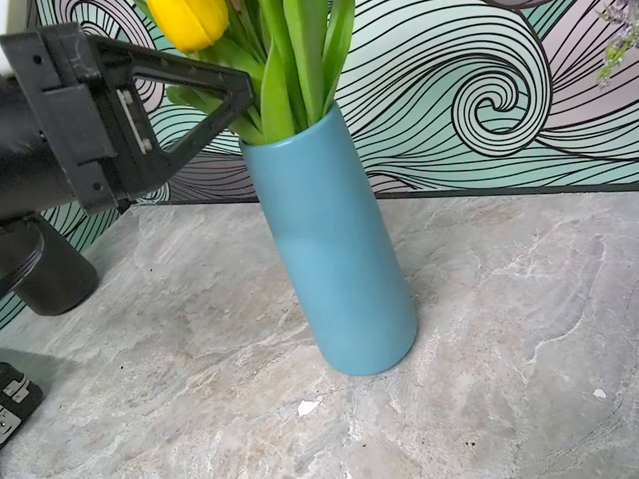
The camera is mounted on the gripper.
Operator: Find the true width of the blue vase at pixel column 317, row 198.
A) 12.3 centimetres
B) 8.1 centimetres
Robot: B
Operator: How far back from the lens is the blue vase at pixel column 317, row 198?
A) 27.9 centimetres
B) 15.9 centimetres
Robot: A
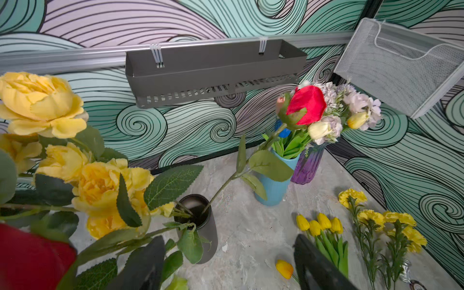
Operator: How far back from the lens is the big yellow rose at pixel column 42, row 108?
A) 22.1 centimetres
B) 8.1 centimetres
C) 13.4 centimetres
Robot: C
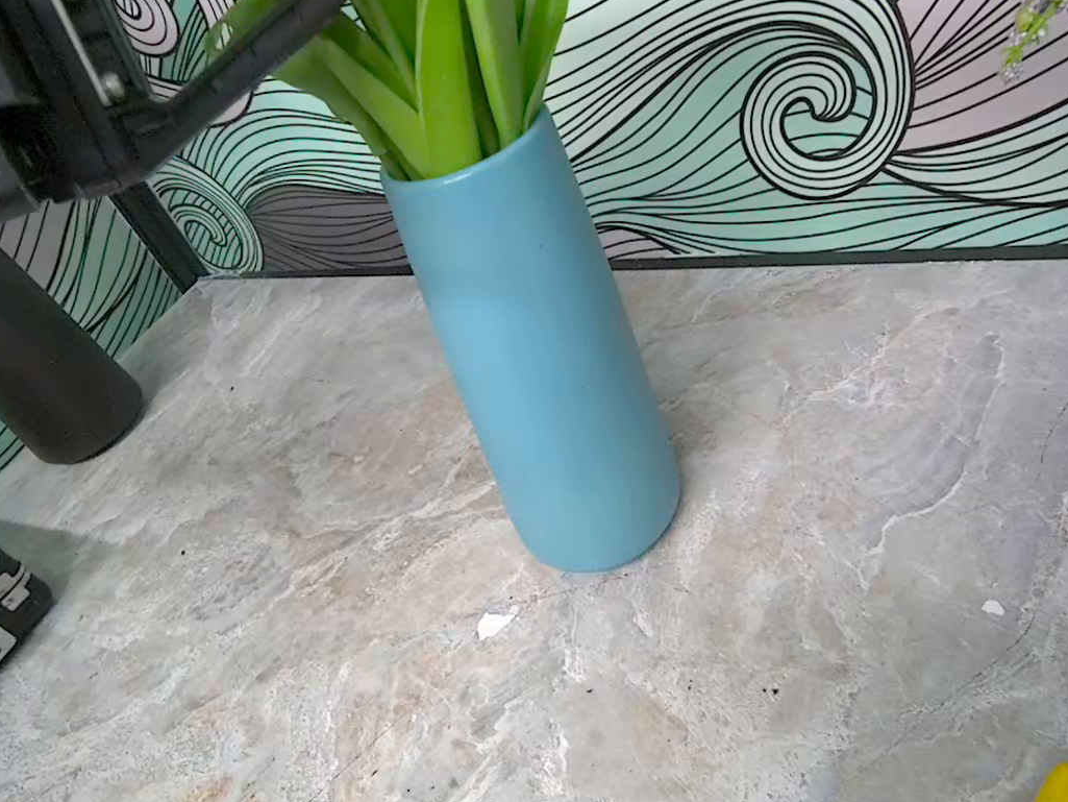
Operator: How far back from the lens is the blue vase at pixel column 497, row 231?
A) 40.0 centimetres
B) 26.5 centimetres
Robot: B
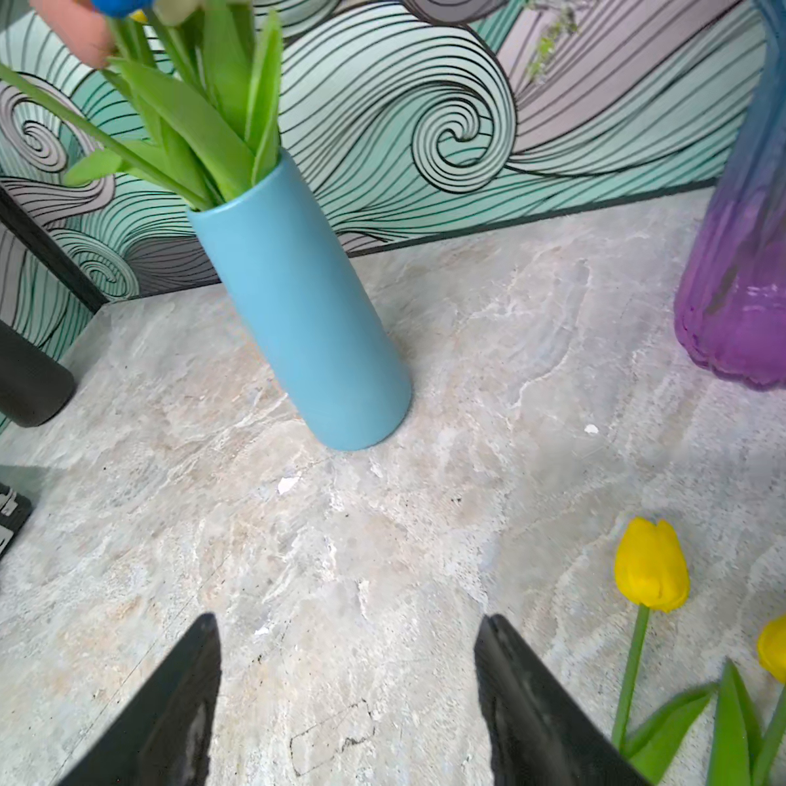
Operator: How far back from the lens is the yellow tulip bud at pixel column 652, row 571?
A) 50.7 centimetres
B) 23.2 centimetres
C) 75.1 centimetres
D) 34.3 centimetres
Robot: B
